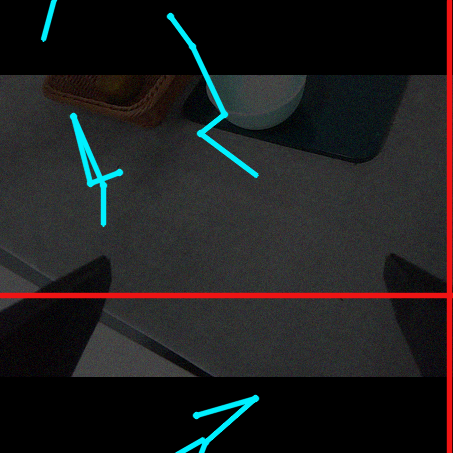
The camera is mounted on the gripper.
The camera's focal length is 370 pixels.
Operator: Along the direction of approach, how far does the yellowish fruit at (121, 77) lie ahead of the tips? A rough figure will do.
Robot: 41 cm.
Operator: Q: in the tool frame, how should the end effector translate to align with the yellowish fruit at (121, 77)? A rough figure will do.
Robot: Left 17 cm / up 1 cm.
